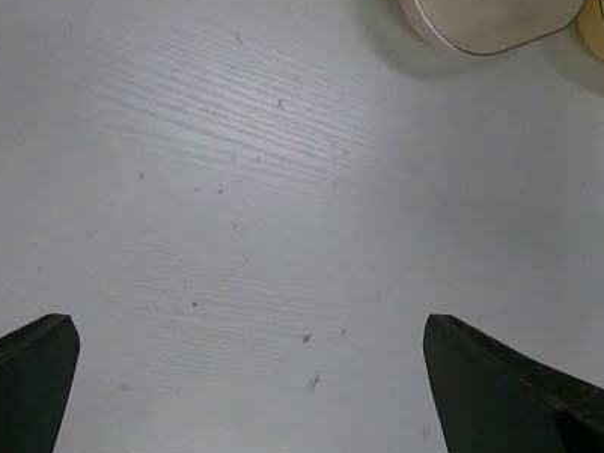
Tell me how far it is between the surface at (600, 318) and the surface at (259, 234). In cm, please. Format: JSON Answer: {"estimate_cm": 28}
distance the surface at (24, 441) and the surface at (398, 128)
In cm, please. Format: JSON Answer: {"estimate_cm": 30}
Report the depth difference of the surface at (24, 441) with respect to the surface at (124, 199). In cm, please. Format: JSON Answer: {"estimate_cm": -18}
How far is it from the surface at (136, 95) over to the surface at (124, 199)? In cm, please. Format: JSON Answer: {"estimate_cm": 5}
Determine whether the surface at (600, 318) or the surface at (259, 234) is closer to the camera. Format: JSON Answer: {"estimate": "surface at (259, 234)"}
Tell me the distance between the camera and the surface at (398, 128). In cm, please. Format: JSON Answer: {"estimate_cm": 37}
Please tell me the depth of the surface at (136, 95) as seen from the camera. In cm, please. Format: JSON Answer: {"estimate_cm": 30}
